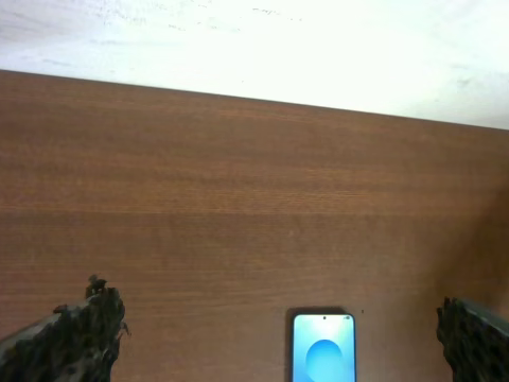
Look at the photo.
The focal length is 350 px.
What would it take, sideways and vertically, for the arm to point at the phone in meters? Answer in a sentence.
The sideways and vertical offset from the gripper's axis to the phone is 0.040m right and 0.238m down.
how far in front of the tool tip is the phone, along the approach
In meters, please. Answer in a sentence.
Projected onto the approach axis, the distance from the fingertips to the phone comes to 0.204m.
